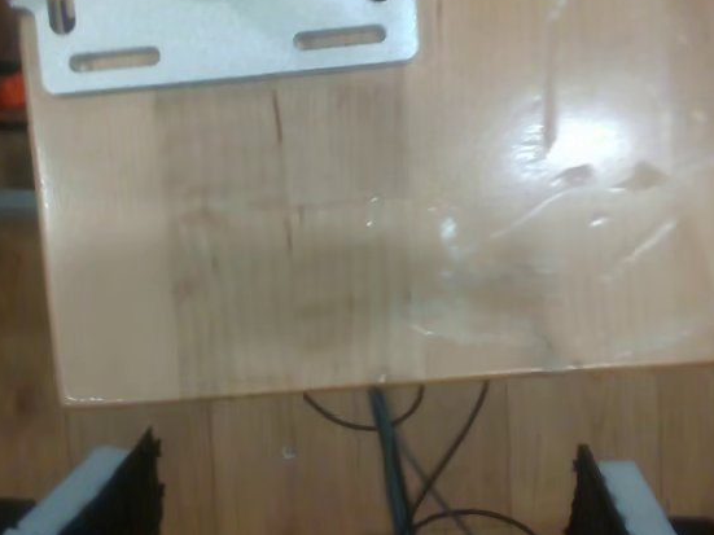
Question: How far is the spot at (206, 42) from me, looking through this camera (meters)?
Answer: 0.274 meters

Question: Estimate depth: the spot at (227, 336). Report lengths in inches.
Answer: 11.3 inches

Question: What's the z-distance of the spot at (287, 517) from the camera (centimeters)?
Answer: 114.5 centimeters

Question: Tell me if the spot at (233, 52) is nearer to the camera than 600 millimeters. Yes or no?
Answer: yes

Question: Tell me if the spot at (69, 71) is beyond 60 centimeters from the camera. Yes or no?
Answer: no

